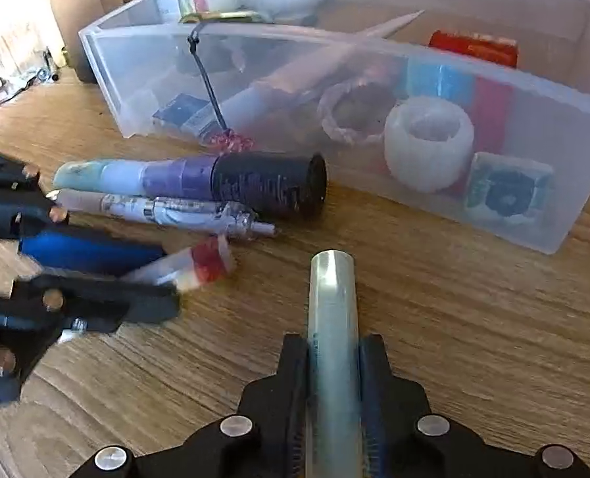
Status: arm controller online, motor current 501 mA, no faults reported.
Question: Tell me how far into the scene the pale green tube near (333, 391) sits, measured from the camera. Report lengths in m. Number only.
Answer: 0.104

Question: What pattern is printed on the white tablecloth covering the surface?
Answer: No tablecloth; it's bare wood grain.

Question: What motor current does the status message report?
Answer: 501 mA

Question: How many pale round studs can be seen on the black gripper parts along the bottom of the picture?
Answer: Four

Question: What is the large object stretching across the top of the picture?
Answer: It is a translucent plastic container with small items inside.

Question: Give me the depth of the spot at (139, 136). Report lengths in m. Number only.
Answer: 0.238

